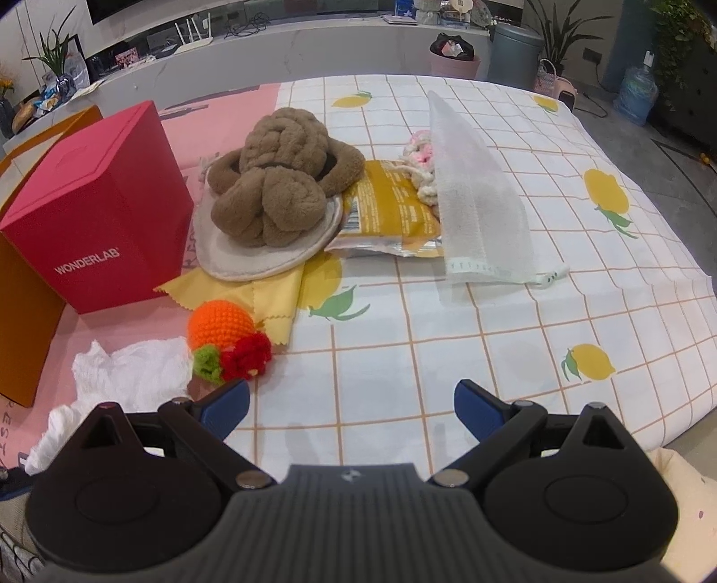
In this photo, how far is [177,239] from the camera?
0.816 feet

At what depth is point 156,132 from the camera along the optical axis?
206 millimetres

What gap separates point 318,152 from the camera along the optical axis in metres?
0.236

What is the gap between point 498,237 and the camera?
21.6cm

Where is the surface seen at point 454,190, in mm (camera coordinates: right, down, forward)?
(68, -74, 212)

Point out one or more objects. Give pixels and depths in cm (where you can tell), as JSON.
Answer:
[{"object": "red WONDERLAB box", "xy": [98, 215], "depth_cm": 15.2}, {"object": "orange bag", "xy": [27, 315]}, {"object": "yellow snack packet", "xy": [395, 210], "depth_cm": 22.7}, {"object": "brown knotted plush", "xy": [278, 179], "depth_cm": 21.3}, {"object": "yellow cloth", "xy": [269, 291], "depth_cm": 22.6}, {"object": "fruit", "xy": [219, 322], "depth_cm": 18.9}]

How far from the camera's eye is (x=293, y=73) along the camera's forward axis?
1336 mm

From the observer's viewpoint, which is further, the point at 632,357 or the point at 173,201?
the point at 173,201

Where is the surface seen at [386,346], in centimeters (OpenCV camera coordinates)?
(2.1, 2.9, 21.2)

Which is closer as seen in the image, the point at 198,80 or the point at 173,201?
the point at 173,201

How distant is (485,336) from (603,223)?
0.206 meters

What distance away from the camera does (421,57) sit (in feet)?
4.232

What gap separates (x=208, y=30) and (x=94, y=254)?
1784 mm

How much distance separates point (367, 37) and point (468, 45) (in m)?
0.481

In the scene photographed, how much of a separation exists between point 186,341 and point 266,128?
0.168 m

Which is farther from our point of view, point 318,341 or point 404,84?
point 404,84

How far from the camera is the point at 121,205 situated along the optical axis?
16.4 cm

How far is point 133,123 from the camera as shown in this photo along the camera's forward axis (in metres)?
0.172
